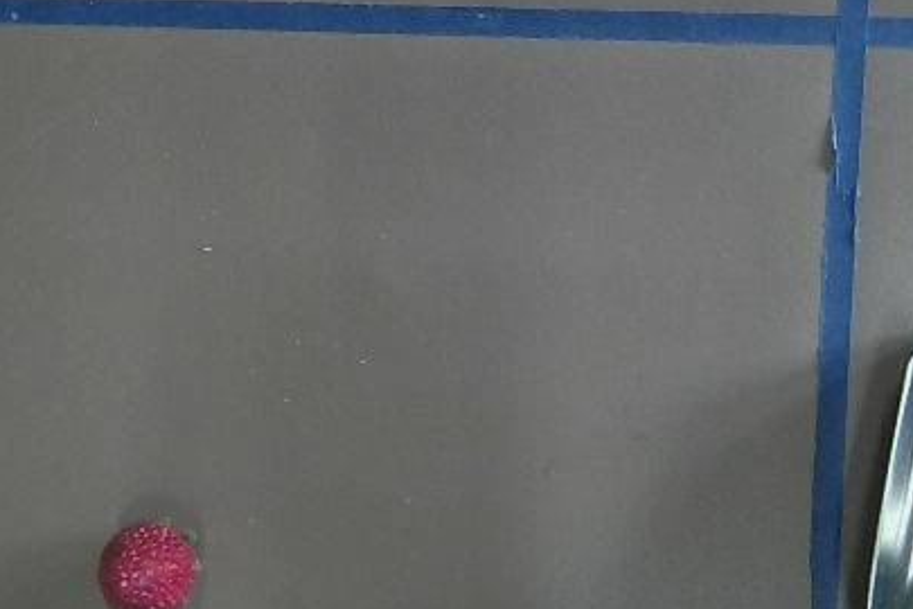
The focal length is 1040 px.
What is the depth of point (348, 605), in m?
0.356
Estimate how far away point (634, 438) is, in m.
0.349
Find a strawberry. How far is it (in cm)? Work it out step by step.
Pixel: (147, 562)
Opposite edges: (100, 570), (199, 570)
Apparent size = 199 − 100 = 99 px
Actual size ≈ 3.1 cm
Distance = focal length × actual size / apparent size = 1040 × 3.1 / 99 = 32.6 cm
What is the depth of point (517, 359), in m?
0.352
